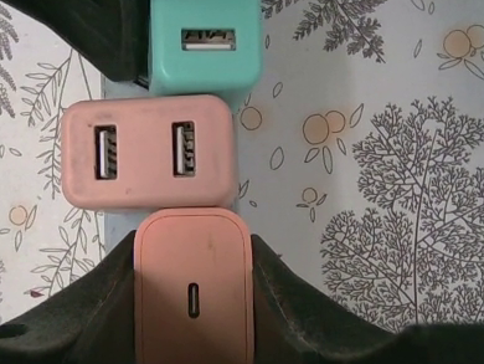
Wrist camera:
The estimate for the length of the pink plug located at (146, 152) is 4.0 cm.
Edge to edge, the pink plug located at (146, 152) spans 2.5 cm.
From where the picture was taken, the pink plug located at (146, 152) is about 11.1 cm away.
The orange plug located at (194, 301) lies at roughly 11.4 cm from the camera.
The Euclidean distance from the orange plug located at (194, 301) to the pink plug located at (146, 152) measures 3.6 cm.
